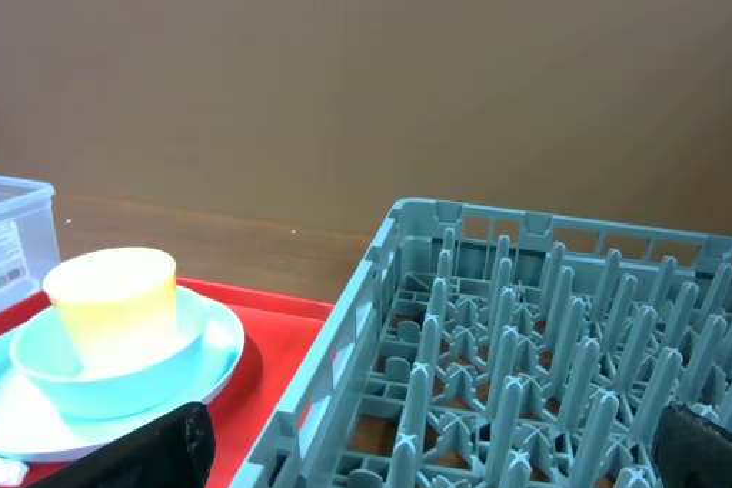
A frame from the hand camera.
**Question:** Which half of the photo, right or left, would you crop off to keep the part of the small light blue bowl at (87, 395)?
A) right B) left
**Answer:** A

**Question:** If a marble started at the small light blue bowl at (87, 395) and rolled straight toward the right edge of the photo, would it cross the photo's centre line?
A) no B) yes
**Answer:** B

